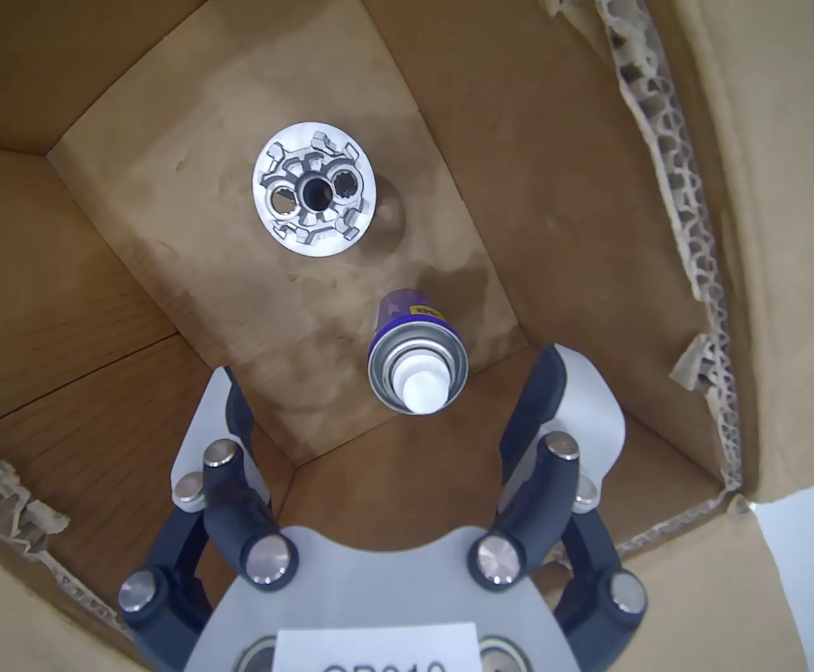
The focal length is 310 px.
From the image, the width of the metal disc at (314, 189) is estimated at 6 cm.
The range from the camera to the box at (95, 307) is 17 cm.
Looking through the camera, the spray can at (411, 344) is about 12 cm away.
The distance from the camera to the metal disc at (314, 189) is 14 cm.
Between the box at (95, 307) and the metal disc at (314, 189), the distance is 15 cm.
